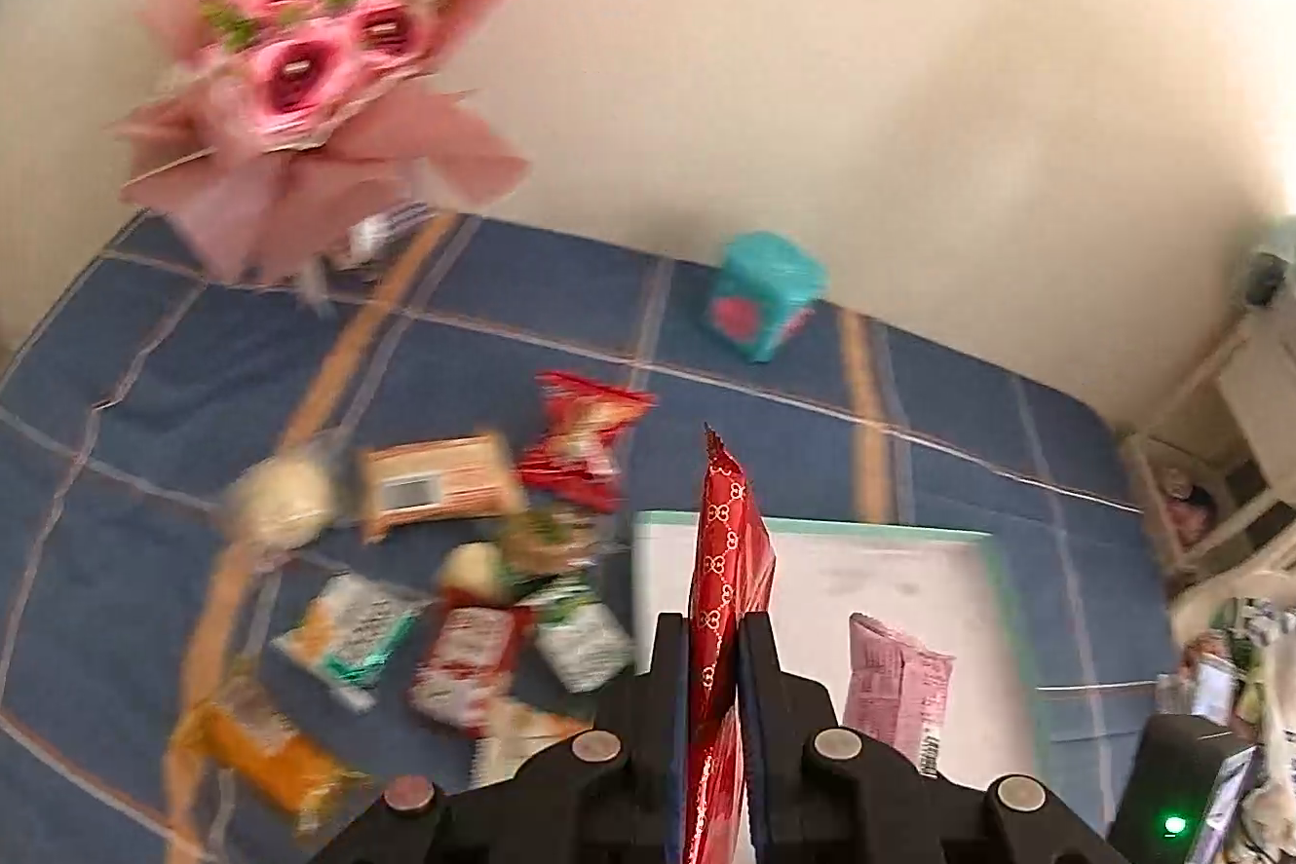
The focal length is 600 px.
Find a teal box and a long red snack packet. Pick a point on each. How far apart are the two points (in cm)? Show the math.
Teal box: pixel (764, 291), depth: about 45.1 cm
Long red snack packet: pixel (723, 588), depth: about 11.0 cm
Gap across the image: about 17.0 cm
Depth gap = 45.1 - 11.0 = 34.1 cm
Total distance = sqrt(gap across the image^2 + depth gap^2) = sqrt(17.0^2 + 34.1^2) = 38.1 cm
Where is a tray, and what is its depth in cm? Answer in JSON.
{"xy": [943, 604], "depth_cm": 40.9}
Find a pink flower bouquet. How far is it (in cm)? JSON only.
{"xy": [319, 62], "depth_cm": 24.7}
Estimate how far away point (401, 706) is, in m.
0.275
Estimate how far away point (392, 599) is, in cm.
28.7
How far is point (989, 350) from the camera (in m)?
0.607
